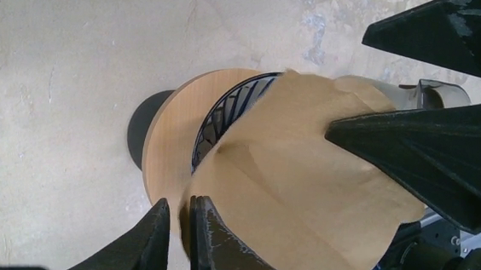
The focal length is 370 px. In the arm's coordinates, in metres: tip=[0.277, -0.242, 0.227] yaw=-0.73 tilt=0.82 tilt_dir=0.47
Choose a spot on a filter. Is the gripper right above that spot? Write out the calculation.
Filter: at (298, 180)
Where the gripper would land: (145, 171)
Gap right in the picture ≈ 0.061 m
Gap up in the picture ≈ 0.002 m
Picture right, in the arm's axes = (cos(yaw), sin(yaw)) = (cos(-0.73), sin(-0.73)) = (0.745, -0.667)
Picture up, in the arm's axes = (-sin(yaw), cos(yaw)) = (0.667, 0.745)
Move = gap right · picture right + gap up · picture up = 0.061 · (0.745, -0.667) + 0.002 · (0.667, 0.745) = (0.047, -0.039) m
Goal = tip + move = (0.277, -0.242) + (0.047, -0.039) = (0.324, -0.281) m
Distance to move = √(0.047² + (-0.039)²) = 0.061 m
Lined up (within 0.02 m)? 0.061 ≥ 0.02, so no
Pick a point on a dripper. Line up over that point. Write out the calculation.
Dripper: at (176, 139)
Where the gripper would land: (145, 171)
Gap right in the picture ≈ 0.018 m
Gap up in the picture ≈ 0.019 m
Picture right, in the arm's axes = (cos(yaw), sin(yaw)) = (cos(-0.73), sin(-0.73)) = (0.745, -0.667)
Picture up, in the arm's axes = (-sin(yaw), cos(yaw)) = (0.667, 0.745)
Move = gap right · picture right + gap up · picture up = 0.018 · (0.745, -0.667) + 0.019 · (0.667, 0.745) = (0.026, 0.002) m
Goal = tip + move = (0.277, -0.242) + (0.026, 0.002) = (0.303, -0.240) m
Distance to move = √(0.026² + 0.002²) = 0.026 m
Lined up before the move (within 0.02 m)? 0.026 ≥ 0.02, so no
